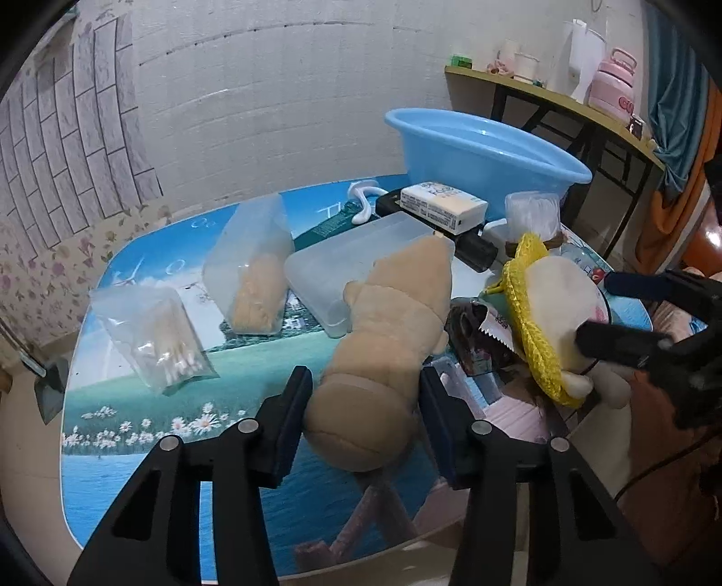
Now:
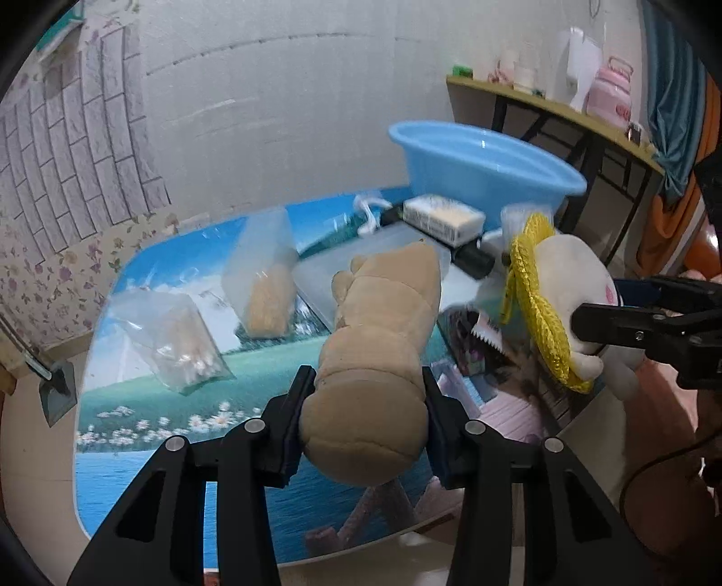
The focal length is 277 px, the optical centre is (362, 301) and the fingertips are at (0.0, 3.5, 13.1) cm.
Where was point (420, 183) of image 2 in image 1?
[418, 169]
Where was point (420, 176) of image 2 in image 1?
[418, 162]
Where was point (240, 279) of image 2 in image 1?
[228, 271]
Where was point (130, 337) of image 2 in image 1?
[109, 334]
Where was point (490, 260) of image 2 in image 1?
[493, 250]
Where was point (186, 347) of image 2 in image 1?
[168, 345]
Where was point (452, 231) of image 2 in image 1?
[453, 219]
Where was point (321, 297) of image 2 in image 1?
[314, 291]
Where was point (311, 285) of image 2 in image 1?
[304, 278]
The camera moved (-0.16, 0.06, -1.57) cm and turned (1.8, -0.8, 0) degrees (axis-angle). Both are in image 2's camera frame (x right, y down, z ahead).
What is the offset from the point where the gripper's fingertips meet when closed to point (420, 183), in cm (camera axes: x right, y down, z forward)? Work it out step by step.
Match in image 1: (418, 169)
Lens distortion: small
With the camera's turn undone = (418, 169) rotated by (-1.8, 0.8, 0) degrees = (421, 179)
Parallax in y = 179 - 183 = -4 px, too small to triangulate
Depth ≈ 28.2 cm
Right of the camera ≈ 6.4 cm
Down from the camera ≈ -13.0 cm
From the fingertips = (right, down, depth) - fingertips = (6.4, -13.0, 28.2) - (0.0, 3.5, 13.1) = (6.4, -16.5, 15.1) cm
If I closed now, would that point be between the fingertips? no
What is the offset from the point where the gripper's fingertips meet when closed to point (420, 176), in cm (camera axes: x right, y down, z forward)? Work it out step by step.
Match in image 1: (418, 162)
Lens distortion: too large to triangulate
Depth ≈ 27.4 cm
Right of the camera ≈ 6.3 cm
Down from the camera ≈ -13.5 cm
From the fingertips = (right, down, depth) - fingertips = (6.3, -13.5, 27.4) - (0.0, 3.5, 13.1) = (6.3, -17.0, 14.3) cm
If I closed now, would that point be between the fingertips? no
